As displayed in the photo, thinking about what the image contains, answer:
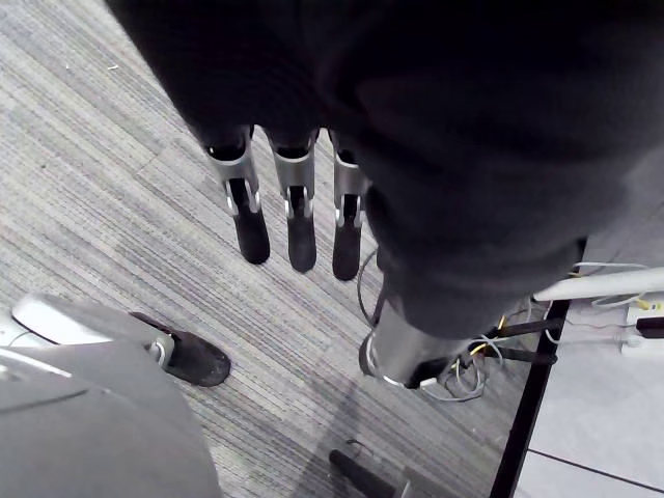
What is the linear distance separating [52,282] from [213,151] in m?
0.557

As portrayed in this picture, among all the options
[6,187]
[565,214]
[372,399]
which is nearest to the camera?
[565,214]

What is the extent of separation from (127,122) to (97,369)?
21.11 inches

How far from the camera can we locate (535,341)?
872 mm

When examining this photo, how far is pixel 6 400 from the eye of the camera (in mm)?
113

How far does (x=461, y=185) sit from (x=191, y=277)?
575mm

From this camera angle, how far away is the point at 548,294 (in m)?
0.882

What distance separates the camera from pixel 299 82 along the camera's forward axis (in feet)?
0.215

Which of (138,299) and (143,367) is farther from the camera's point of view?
(138,299)

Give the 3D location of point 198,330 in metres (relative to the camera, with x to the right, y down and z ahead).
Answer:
(-0.250, 0.123, 0.547)

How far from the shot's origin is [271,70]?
0.211 feet

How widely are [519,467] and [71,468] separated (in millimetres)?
924

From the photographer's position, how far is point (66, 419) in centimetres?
12.1

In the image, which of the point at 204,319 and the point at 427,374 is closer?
the point at 427,374

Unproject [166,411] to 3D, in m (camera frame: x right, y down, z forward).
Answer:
(-0.099, 0.086, 0.178)

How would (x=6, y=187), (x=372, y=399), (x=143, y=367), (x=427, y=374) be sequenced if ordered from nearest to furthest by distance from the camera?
(x=427, y=374) → (x=143, y=367) → (x=6, y=187) → (x=372, y=399)

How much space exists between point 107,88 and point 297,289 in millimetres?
492

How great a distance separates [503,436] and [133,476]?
2.936 feet

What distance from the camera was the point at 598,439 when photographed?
0.657 m

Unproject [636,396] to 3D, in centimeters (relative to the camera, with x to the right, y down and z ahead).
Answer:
(61.5, 28.6, 65.2)

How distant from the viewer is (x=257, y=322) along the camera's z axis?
1.935 ft

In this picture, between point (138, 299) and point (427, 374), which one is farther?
point (138, 299)

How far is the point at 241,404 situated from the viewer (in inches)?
21.92
